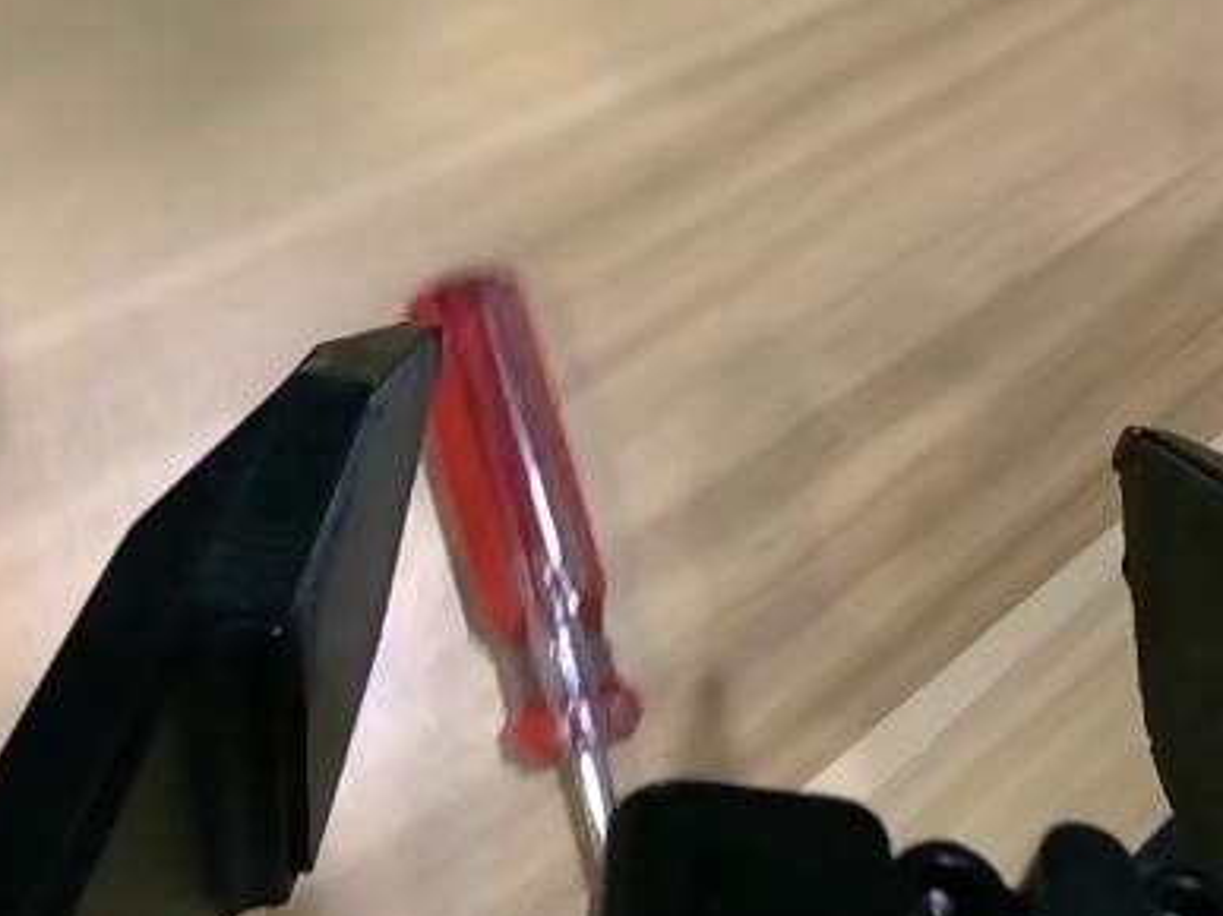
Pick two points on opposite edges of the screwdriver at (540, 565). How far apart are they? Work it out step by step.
Physical size: about 2.5 cm
Edge pixels: (463, 587), (597, 550)
Size in pixels = sqrt((597 - 463)^2 + (587 - 550)^2) = 139 px
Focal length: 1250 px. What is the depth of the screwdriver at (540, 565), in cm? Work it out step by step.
Depth = focal length * physical size / size in pixels = 1250 * 2.5 / 139 = 22.5 cm
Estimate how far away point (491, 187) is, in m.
0.253
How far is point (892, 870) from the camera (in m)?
0.063
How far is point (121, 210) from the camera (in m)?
0.230
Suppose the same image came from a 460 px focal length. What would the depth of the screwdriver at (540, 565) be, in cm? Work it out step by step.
Depth = focal length * physical size / size in pixels = 460 * 2.5 / 139 = 8.3 cm
